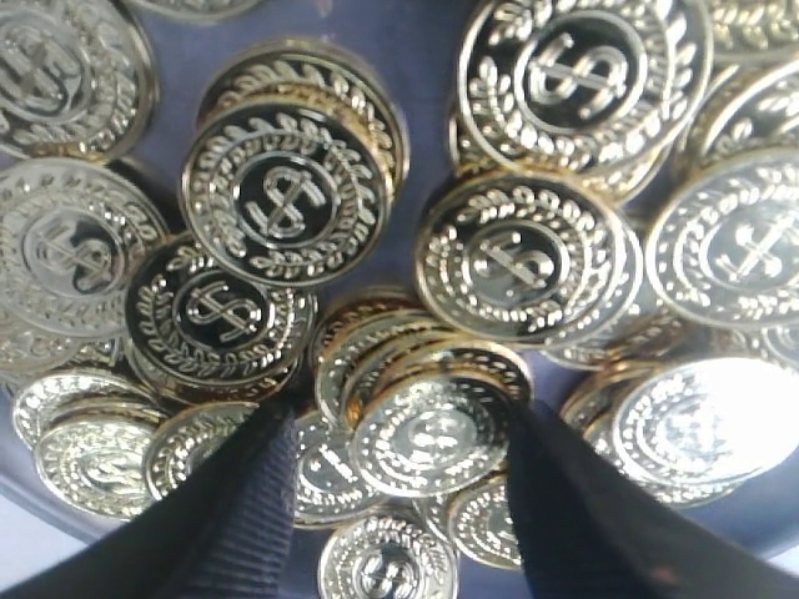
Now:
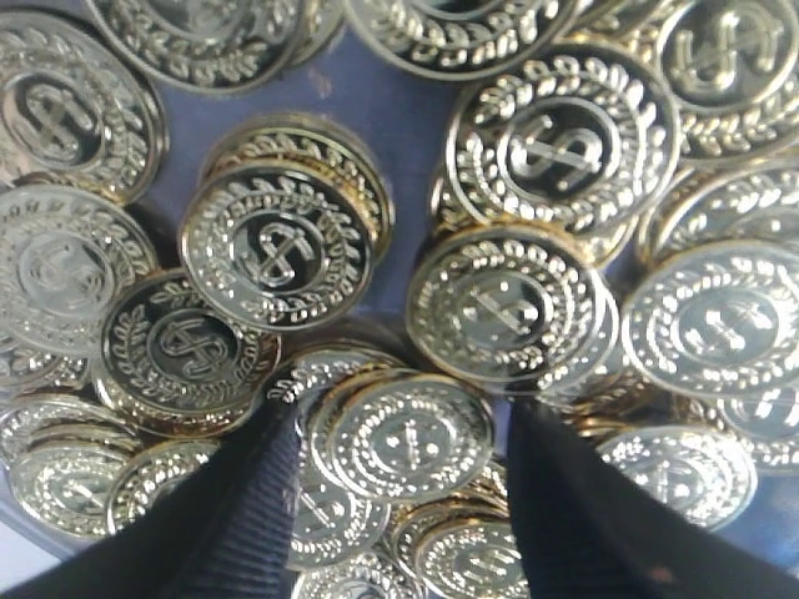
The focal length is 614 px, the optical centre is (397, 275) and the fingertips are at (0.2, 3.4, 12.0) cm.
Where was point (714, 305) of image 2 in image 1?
[744, 224]
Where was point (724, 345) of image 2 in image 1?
[759, 267]
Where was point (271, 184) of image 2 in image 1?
[270, 123]
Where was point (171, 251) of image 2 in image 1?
[172, 210]
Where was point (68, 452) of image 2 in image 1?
[92, 427]
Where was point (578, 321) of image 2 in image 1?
[597, 270]
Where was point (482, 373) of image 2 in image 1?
[499, 333]
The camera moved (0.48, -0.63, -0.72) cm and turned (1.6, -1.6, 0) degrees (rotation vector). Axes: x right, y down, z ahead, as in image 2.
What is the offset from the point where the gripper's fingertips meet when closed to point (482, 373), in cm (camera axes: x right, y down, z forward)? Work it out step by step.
Match in image 1: (499, 333)
Lens distortion: small
Corrected for the turn = (499, 333) rotated by (-1.6, 1.6, 0) degrees = (517, 351)
Parallax in x = 517 - 482 = 35 px
Pixels from centre = 517 - 397 = 120 px
Depth = (focal length × move right - pixels from centre × move ahead) / parallax = (614 × 0.48 - 120 × (-0.72)) / 35 = (294.72 - (-86.4)) / 35 = 381.12 / 35 = 10.9 cm
Right of the camera = (x - centre x) × depth / focal length = (482 - 397) × 10.9 / 614 = 1.5 cm
Down from the camera = (y - centre y) × depth / focal length = (373 - 275) × 10.9 / 614 = 1.7 cm
From the fingertips = (right, down, depth) - fingertips = (1.5, 1.7, 10.9) - (0.2, 3.4, 12.0) = (1.3, -1.7, -1.1) cm
Is that point where the fingertips would close? no
